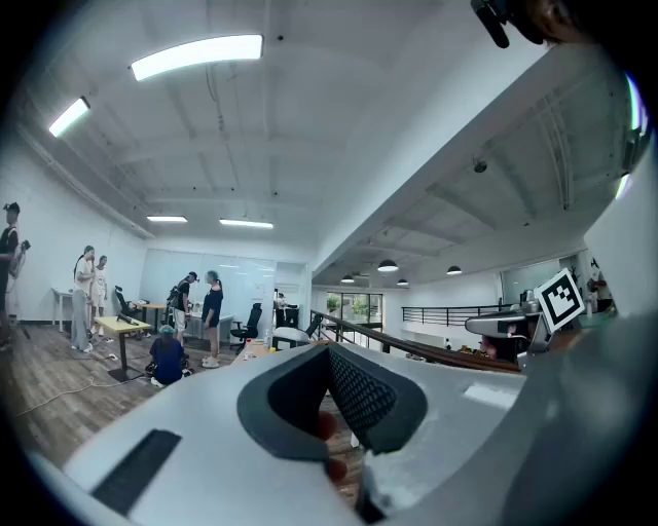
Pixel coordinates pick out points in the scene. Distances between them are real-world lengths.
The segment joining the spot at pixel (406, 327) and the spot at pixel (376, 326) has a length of 173.4 cm.
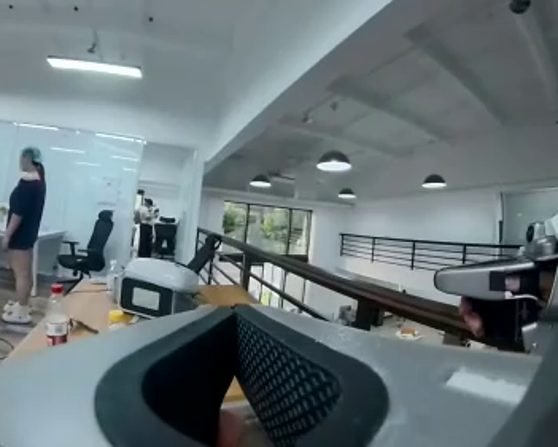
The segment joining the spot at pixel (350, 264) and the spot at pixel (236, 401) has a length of 834.4 cm.
